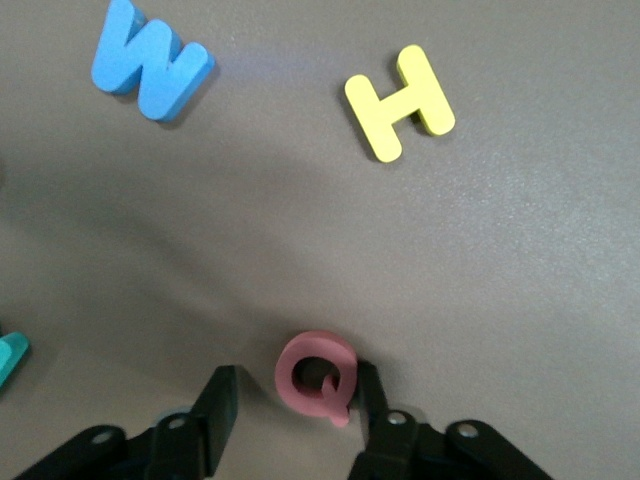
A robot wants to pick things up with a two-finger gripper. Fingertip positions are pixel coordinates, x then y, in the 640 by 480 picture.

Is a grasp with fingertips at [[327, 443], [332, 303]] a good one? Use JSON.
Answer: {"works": true}

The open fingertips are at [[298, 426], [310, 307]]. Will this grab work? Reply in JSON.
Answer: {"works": true}

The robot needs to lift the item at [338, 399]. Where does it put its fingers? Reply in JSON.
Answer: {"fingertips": [[249, 361], [382, 379]]}

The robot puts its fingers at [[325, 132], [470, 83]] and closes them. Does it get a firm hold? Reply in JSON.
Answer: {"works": true}

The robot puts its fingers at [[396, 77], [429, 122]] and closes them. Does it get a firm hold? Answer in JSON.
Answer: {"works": false, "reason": "too_narrow"}

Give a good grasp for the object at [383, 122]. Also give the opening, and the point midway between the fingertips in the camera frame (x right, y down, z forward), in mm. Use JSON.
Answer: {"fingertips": [[332, 142], [463, 73]], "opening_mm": 52, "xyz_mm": [27, -48, 139]}

